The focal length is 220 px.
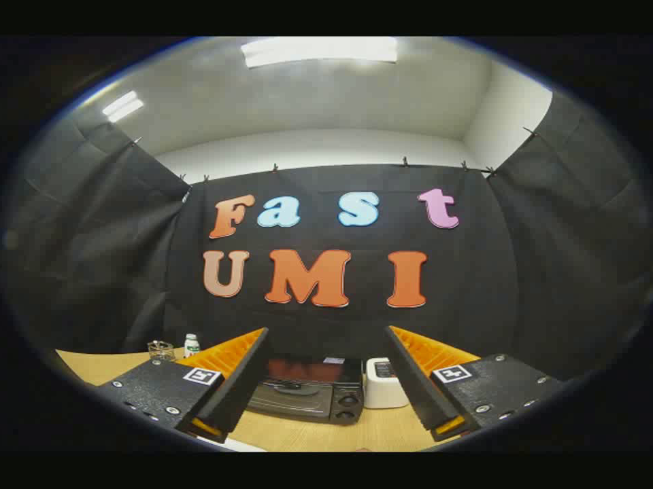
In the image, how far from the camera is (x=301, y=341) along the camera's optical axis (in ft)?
2.671

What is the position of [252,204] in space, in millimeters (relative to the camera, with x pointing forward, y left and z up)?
(1093, 389, 246)

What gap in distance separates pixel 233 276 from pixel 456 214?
43.18 inches

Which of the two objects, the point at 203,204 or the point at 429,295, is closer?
the point at 429,295

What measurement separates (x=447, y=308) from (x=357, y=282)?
399 mm

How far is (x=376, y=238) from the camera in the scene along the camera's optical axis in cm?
90.6

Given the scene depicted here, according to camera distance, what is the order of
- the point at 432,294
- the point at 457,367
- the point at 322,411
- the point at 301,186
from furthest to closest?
1. the point at 301,186
2. the point at 432,294
3. the point at 322,411
4. the point at 457,367

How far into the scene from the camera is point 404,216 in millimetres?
919

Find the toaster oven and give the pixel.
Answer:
[308, 394]

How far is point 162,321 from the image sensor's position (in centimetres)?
93.8

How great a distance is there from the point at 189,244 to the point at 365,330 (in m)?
1.064

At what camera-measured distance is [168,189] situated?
1096 mm

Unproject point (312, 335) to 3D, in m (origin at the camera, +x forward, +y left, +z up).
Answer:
(0.816, 0.058, -0.421)

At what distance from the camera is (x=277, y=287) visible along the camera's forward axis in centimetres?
90.7

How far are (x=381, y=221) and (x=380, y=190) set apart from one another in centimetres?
19.0

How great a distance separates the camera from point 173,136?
1.582 m

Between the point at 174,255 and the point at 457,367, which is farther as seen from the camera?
the point at 174,255

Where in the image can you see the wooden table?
[309, 435]

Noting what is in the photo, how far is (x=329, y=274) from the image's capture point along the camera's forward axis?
34.90 inches
